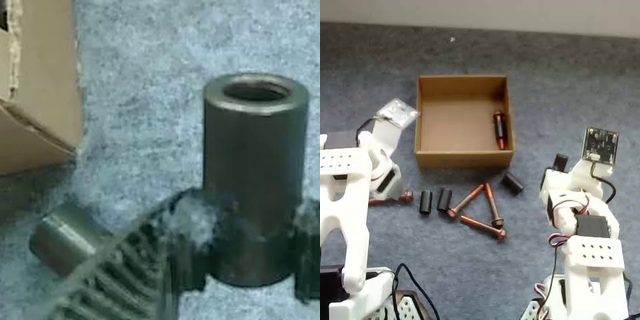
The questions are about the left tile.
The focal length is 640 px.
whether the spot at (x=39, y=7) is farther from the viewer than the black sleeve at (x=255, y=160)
yes
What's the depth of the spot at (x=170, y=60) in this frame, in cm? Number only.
21.1
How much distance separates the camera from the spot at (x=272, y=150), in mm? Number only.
104
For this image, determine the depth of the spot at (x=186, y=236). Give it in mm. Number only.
112
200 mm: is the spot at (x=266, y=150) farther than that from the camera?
no
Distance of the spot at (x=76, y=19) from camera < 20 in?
yes
